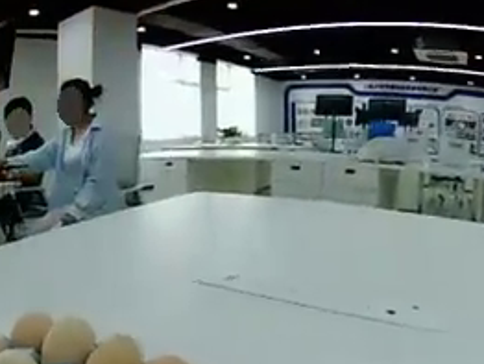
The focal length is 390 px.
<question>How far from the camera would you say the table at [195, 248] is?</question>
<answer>0.62 meters</answer>
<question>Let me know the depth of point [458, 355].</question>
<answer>0.28 meters</answer>
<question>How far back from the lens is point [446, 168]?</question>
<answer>2.51 meters</answer>
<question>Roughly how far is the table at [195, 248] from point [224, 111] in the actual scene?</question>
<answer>5.69 meters</answer>
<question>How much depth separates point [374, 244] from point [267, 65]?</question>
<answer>5.79 meters</answer>
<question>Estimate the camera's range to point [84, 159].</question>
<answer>2.01 meters</answer>
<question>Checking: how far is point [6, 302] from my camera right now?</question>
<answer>0.40 meters</answer>
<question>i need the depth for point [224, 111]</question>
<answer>6.17 meters</answer>
